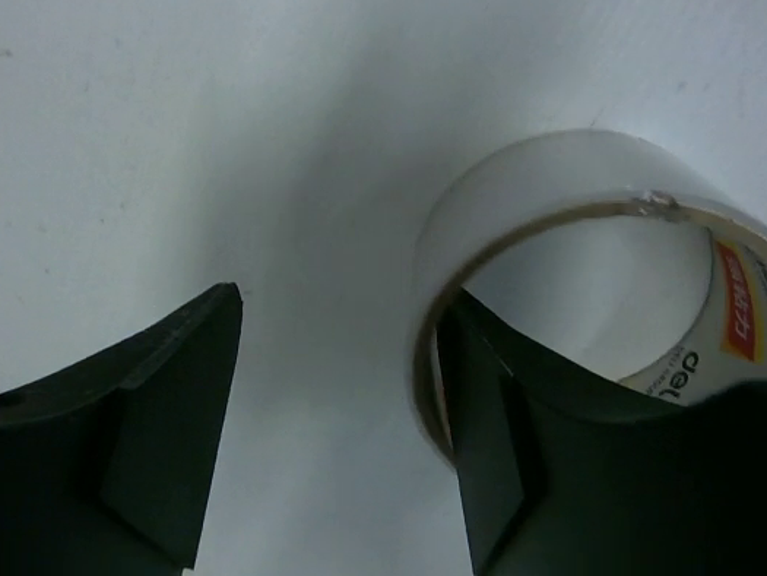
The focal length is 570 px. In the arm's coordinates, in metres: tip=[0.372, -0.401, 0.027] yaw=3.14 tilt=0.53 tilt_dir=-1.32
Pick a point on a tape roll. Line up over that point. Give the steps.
Tape roll: at (745, 304)
Spot straight below the gripper: (347, 267)
Error right in the image ≈ 0.102 m
Error up in the image ≈ 0.001 m
Image right, in the arm's axes = (cos(yaw), sin(yaw)) = (cos(3.14), sin(3.14)) = (-1.000, 0.002)
Image up, in the arm's axes = (-sin(yaw), cos(yaw)) = (-0.002, -1.000)
Move = error right · image right + error up · image up = 0.102 · (-1.000, 0.002) + 0.001 · (-0.002, -1.000) = (-0.102, -0.001) m
Target = tip + move = (0.372, -0.401) + (-0.102, -0.001) = (0.270, -0.402) m
Length of the move = √((-0.102)² + (-0.001)²) = 0.102 m
Lined up already (within 0.02 m)? 0.102 ≥ 0.02, so no
